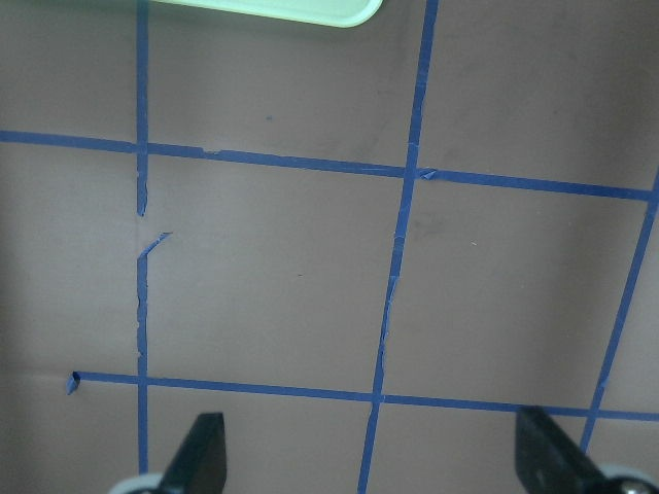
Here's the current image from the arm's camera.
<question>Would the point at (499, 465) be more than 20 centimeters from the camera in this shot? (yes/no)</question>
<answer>yes</answer>
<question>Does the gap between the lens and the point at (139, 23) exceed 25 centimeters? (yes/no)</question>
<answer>yes</answer>
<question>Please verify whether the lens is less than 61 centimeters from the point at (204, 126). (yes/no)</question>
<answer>yes</answer>
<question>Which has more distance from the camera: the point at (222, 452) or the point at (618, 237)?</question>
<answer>the point at (618, 237)</answer>
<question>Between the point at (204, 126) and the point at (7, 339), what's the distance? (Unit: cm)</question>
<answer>about 30 centimeters</answer>
